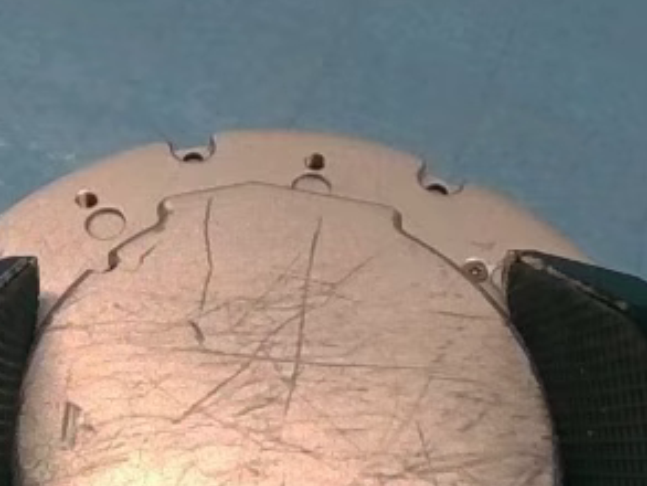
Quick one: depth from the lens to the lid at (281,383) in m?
Looks like 0.098 m.
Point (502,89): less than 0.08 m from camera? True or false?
False
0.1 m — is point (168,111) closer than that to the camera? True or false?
False
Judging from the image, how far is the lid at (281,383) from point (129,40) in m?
About 0.112 m.
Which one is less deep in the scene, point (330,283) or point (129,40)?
It's point (330,283).
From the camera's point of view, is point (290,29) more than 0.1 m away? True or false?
True
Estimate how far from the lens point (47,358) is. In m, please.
I'd estimate 0.095 m.
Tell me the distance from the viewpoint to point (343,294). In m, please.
Around 0.105 m.
